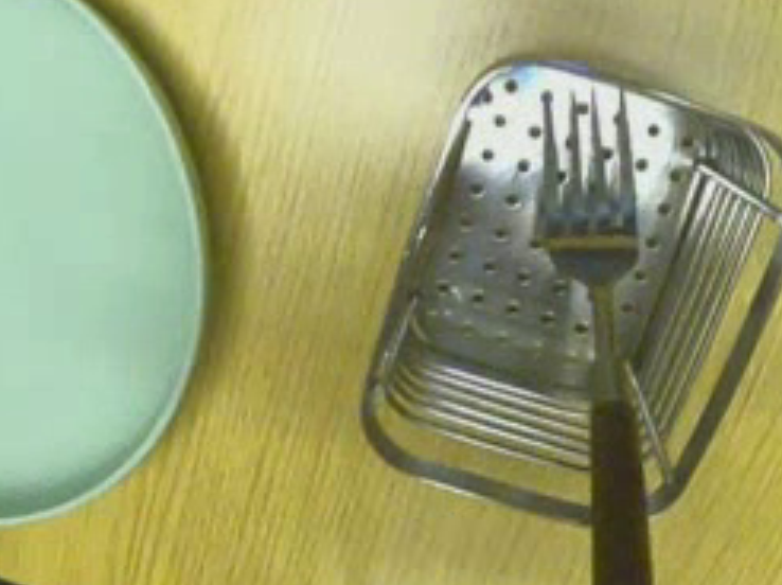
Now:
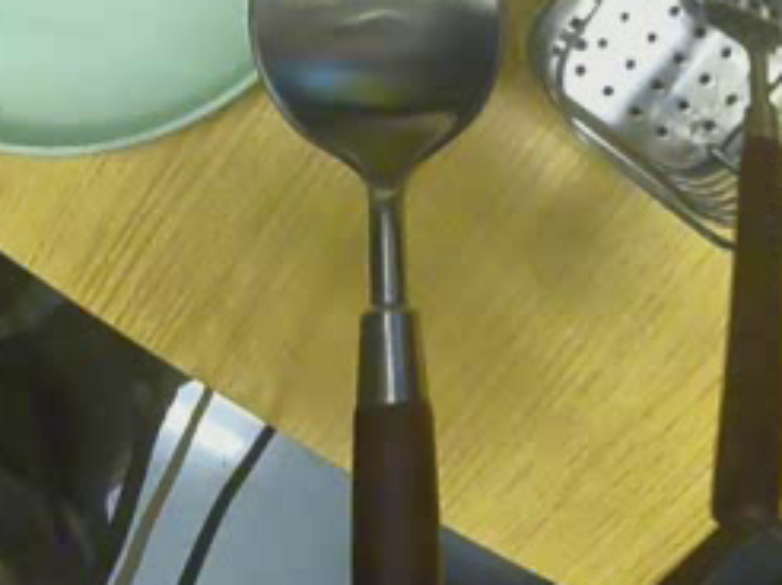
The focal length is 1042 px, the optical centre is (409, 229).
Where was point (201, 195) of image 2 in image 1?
[184, 509]
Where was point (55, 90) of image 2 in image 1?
[21, 457]
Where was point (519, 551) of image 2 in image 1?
out of view
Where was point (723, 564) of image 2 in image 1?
out of view
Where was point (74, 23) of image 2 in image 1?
[18, 392]
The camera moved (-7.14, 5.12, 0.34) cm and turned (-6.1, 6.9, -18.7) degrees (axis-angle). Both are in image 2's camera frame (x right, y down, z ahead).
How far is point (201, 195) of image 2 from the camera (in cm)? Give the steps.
Match in image 1: (184, 509)
Lens distortion: too large to triangulate
Estimated depth ≈ 33.0 cm
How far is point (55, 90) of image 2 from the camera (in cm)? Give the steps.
Match in image 1: (21, 457)
Lens distortion: too large to triangulate
Estimated depth ≈ 31.0 cm
